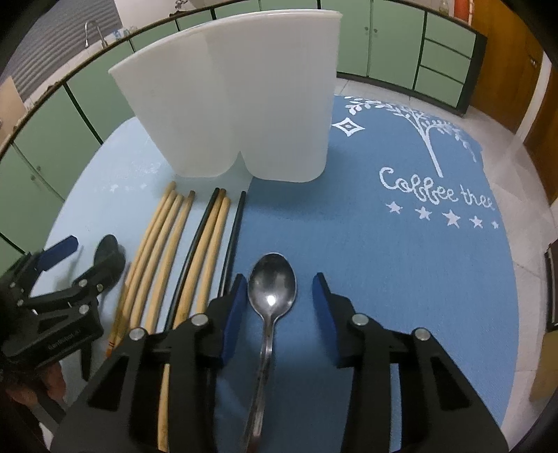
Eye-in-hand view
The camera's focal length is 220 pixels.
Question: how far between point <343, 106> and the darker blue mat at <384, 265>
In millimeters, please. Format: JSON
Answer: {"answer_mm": 187}

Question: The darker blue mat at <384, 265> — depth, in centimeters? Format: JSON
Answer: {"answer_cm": 12.3}

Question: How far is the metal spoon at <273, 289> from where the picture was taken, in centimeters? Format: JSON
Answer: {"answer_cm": 11.5}

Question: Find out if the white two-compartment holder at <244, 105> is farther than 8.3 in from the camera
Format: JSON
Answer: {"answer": false}

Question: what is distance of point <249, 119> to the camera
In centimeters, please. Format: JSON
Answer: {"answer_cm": 12.4}

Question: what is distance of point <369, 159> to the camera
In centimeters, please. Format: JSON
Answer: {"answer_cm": 16.8}

